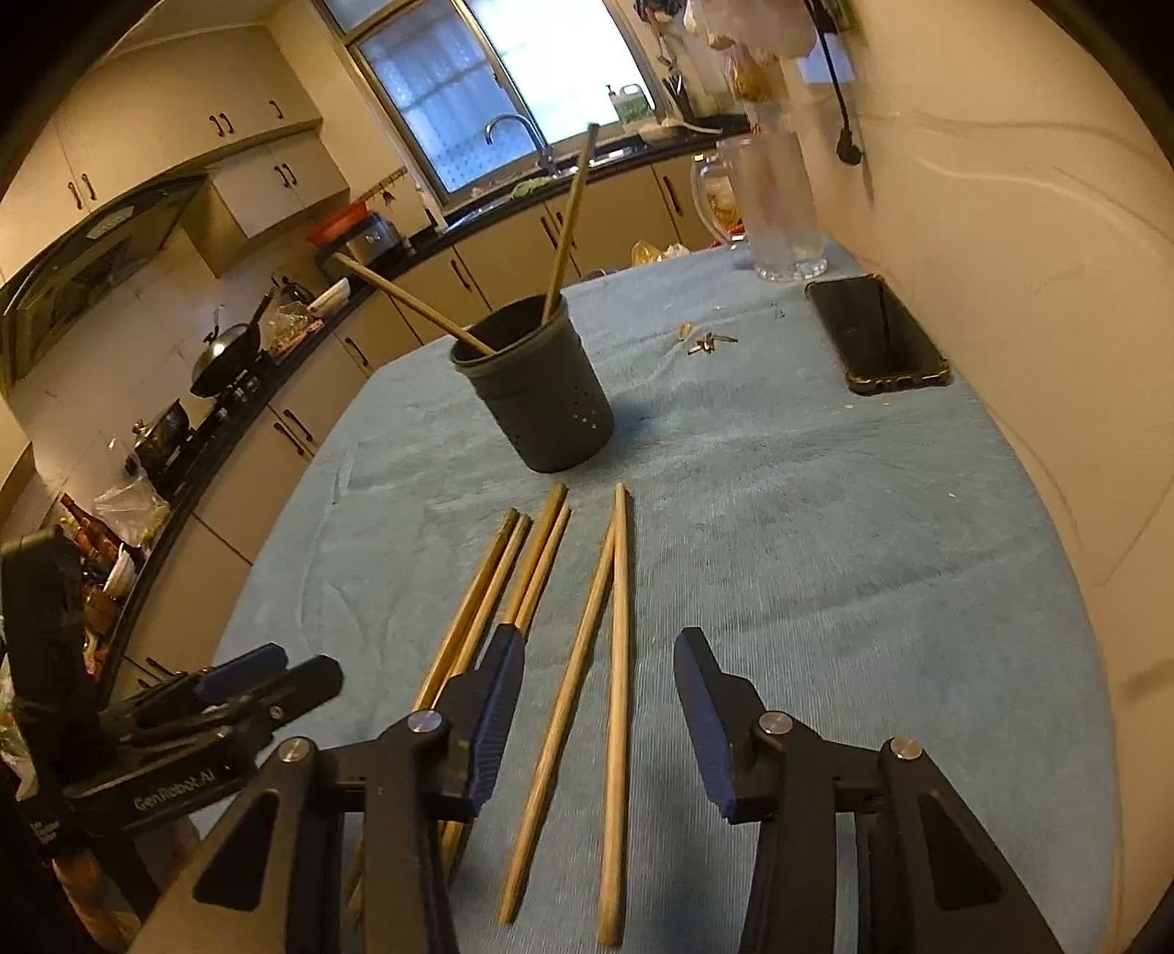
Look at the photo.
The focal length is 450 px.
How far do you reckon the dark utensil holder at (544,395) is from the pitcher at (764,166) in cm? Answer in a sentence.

They're about 29.6 centimetres apart.

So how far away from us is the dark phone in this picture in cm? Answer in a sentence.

The depth is 24.9 centimetres.

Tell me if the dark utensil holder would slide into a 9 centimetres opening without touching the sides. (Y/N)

Y

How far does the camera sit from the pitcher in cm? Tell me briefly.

Close to 28.6 centimetres.

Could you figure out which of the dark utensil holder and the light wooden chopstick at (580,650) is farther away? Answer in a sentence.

That's the dark utensil holder.

